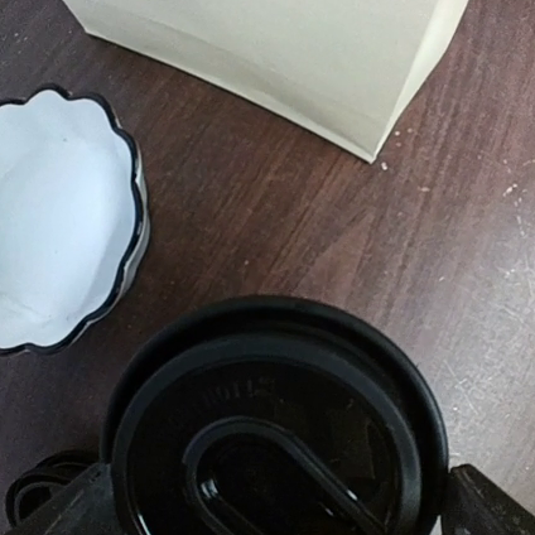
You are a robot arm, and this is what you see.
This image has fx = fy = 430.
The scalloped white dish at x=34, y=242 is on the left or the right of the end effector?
Left.
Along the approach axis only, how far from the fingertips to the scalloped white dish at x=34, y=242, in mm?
141 millimeters.
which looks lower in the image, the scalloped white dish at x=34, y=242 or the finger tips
The finger tips.
